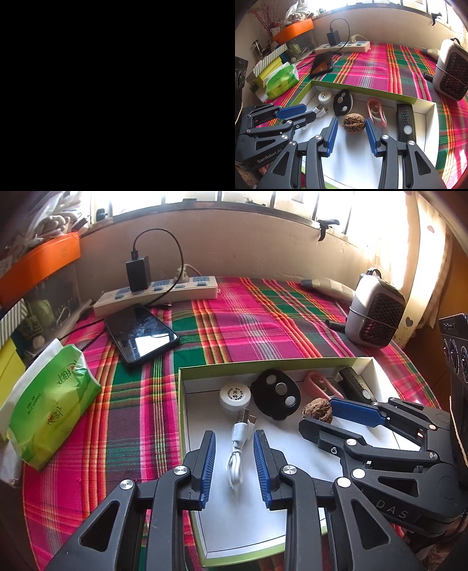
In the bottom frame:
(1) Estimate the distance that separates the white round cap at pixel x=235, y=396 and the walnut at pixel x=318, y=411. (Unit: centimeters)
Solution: 7.4 cm
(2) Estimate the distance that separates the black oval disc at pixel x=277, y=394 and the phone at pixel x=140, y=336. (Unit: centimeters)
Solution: 18.8 cm
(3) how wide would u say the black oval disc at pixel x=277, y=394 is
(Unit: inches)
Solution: 1.8 in
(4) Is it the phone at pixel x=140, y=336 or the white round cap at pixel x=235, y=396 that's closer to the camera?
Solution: the white round cap
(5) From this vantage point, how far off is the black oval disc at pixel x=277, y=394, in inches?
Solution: 6.2 in
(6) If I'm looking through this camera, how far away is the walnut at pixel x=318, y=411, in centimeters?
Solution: 14.5 cm
